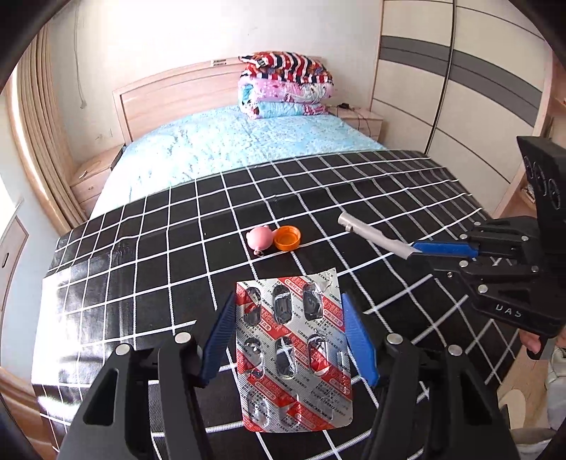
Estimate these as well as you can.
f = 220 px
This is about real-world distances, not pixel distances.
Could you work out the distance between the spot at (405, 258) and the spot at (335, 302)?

87 millimetres

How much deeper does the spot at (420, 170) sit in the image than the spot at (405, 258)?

236 millimetres

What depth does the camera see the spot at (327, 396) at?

88 millimetres

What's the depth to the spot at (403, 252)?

161 millimetres

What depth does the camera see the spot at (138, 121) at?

1229 millimetres

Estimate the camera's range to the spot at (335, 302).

113 millimetres

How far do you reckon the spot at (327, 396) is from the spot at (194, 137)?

1386 millimetres

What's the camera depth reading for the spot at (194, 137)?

1119 millimetres

